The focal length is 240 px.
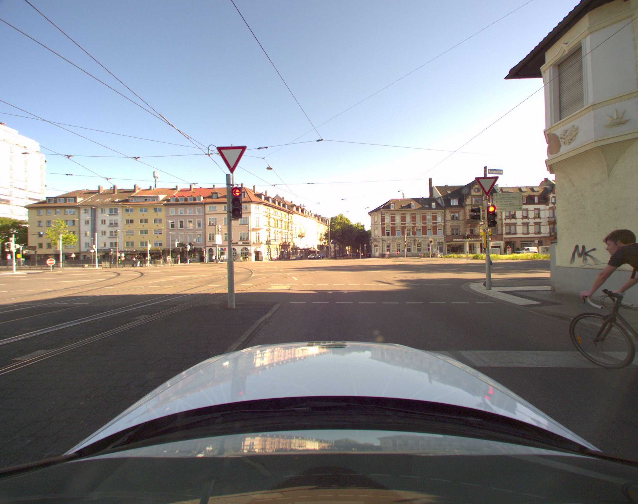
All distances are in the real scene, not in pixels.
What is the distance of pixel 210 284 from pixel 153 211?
201ft

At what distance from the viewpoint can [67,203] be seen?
5958 cm

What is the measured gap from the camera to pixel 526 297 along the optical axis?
7.31 metres

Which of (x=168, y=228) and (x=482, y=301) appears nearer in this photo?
(x=482, y=301)

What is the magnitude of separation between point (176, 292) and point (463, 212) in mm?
62770

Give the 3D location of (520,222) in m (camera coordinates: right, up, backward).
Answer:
(47.03, 6.72, -56.90)

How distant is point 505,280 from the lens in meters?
10.9

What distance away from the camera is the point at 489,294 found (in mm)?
8033

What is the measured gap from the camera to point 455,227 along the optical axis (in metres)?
57.2

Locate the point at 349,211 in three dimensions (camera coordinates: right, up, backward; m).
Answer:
(2.58, 3.88, -23.72)

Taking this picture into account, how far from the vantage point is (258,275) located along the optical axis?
15.3m

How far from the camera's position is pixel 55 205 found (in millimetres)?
58651

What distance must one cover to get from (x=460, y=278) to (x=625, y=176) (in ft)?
23.9

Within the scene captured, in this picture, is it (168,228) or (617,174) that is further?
(168,228)

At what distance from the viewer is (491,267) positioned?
19.0 meters

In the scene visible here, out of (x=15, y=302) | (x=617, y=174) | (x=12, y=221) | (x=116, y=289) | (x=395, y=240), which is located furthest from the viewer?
(x=12, y=221)

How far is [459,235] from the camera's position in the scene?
187 ft

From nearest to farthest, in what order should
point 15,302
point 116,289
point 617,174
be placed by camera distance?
point 617,174, point 15,302, point 116,289

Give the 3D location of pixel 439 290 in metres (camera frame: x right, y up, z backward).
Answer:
(4.41, -1.49, -9.05)

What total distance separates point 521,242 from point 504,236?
4172 mm

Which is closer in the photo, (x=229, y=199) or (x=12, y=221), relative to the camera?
(x=229, y=199)

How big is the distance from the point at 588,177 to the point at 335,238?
64.6 metres

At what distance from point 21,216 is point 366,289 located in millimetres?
120529
